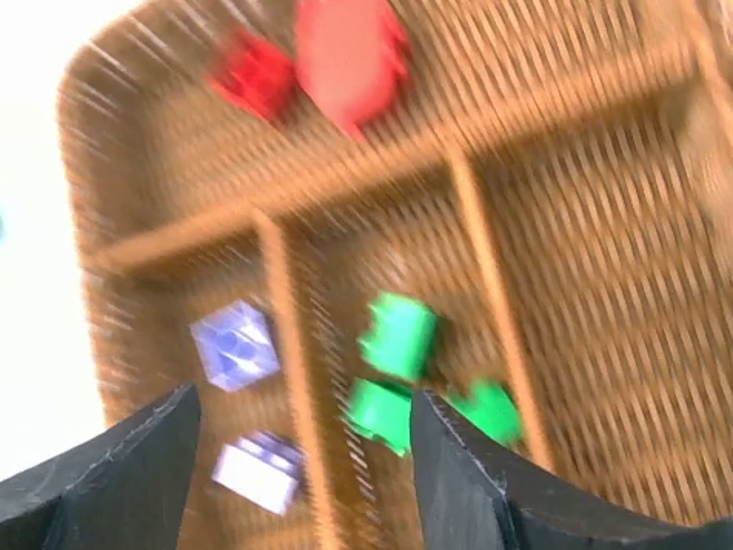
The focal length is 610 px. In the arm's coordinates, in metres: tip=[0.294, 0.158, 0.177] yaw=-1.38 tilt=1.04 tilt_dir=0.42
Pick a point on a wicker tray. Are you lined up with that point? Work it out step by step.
Wicker tray: pixel (579, 182)
Going straight down, the gripper lands at: (431, 401)
Gap right in the image: about 0.071 m
Gap up in the image: about 0.098 m
Image right, in the arm's axes = (cos(yaw), sin(yaw)) = (cos(-1.38), sin(-1.38)) = (0.190, -0.982)
Image up, in the arm's axes = (-sin(yaw), cos(yaw)) = (0.982, 0.190)
Move = gap right * image right + gap up * image up = 0.071 * (0.190, -0.982) + 0.098 * (0.982, 0.190) = (0.110, -0.051) m
New position = tip + move = (0.294, 0.158) + (0.110, -0.051) = (0.404, 0.107) m
Length of the move = sqrt(0.110^2 + (-0.051)^2) = 0.121 m
Lined up (within 0.02 m)? 0.121 >= 0.02, so no
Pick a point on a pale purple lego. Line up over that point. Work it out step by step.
Pale purple lego: pixel (261, 464)
Going straight down, the gripper lands at: (431, 401)
Gap right in the image: about -0.074 m
Gap up in the image: about -0.030 m
Image right, in the arm's axes = (cos(yaw), sin(yaw)) = (cos(-1.38), sin(-1.38)) = (0.190, -0.982)
Image up, in the arm's axes = (-sin(yaw), cos(yaw)) = (0.982, 0.190)
Move = gap right * image right + gap up * image up = -0.074 * (0.190, -0.982) + (-0.030) * (0.982, 0.190) = (-0.044, 0.067) m
New position = tip + move = (0.294, 0.158) + (-0.044, 0.067) = (0.250, 0.225) m
Length of the move = sqrt((-0.044)^2 + 0.067^2) = 0.080 m
Lined up before moving (within 0.02 m)? 0.080 >= 0.02, so no
